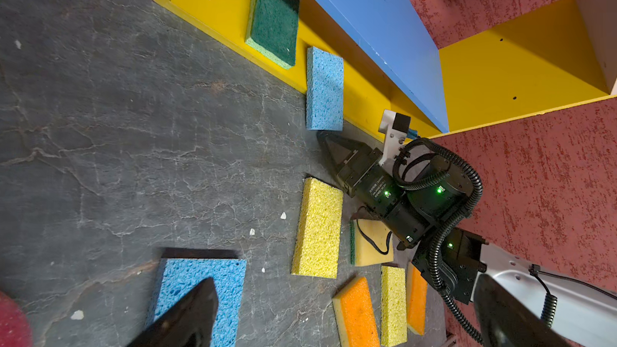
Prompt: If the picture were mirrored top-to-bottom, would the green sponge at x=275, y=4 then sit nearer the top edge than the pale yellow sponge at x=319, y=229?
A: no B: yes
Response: A

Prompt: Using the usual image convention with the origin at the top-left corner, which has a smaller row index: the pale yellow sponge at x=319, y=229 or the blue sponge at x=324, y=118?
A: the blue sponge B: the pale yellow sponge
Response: A

